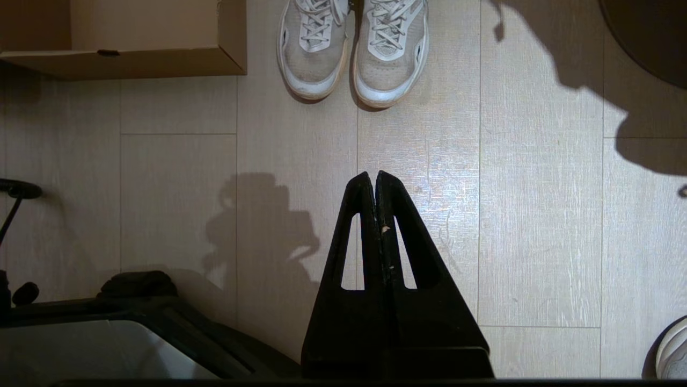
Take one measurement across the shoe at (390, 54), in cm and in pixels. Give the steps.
True span ≈ 11.3 cm
Endpoints: (355, 54), (427, 54)
Span in the image = 427 - 355 = 72 px
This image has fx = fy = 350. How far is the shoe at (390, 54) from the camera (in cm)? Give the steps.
Depth = focal length * true span / span in the image = 350 * 11.3 / 72 = 54.9 cm
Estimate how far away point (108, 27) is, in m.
0.59
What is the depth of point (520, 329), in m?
0.58
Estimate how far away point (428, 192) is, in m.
0.58
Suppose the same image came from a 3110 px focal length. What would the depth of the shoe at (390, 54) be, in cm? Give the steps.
Depth = focal length * true span / span in the image = 3110 * 11.3 / 72 = 488.1 cm
